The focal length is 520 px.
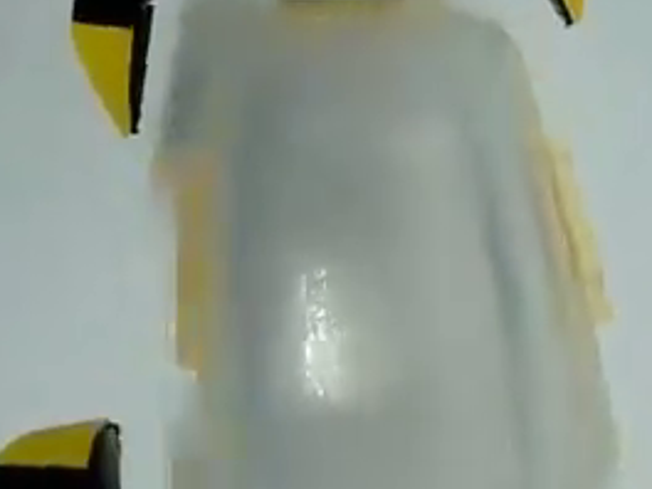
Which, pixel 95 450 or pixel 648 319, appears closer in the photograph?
pixel 95 450

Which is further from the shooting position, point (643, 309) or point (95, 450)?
point (643, 309)

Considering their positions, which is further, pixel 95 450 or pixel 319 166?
pixel 319 166

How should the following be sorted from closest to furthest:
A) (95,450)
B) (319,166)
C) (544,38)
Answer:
(95,450), (319,166), (544,38)

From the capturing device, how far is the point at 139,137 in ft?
0.79

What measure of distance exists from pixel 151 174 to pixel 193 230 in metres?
0.04

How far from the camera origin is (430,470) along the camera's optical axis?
0.19m

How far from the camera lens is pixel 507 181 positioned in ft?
0.75

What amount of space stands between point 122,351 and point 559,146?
0.733 ft

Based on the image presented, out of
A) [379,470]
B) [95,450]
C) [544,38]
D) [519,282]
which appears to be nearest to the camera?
[95,450]

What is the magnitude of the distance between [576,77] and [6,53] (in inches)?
13.43

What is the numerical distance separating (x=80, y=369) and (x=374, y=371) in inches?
4.90

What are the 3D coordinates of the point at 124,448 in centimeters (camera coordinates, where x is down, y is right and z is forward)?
(8.4, -8.4, 19.1)

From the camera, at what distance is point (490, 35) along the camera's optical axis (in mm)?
259

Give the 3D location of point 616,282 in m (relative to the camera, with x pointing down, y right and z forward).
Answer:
(0.021, 0.130, 0.210)

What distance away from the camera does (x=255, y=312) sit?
8.27 inches

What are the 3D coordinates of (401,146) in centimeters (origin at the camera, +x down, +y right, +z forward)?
(-4.5, 3.5, 23.5)

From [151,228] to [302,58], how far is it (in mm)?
114

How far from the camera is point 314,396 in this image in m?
0.20

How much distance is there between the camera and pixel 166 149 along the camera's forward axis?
0.24m

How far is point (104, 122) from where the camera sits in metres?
0.24

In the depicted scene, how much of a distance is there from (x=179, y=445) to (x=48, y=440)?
105 mm

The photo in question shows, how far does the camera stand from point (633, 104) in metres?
0.24
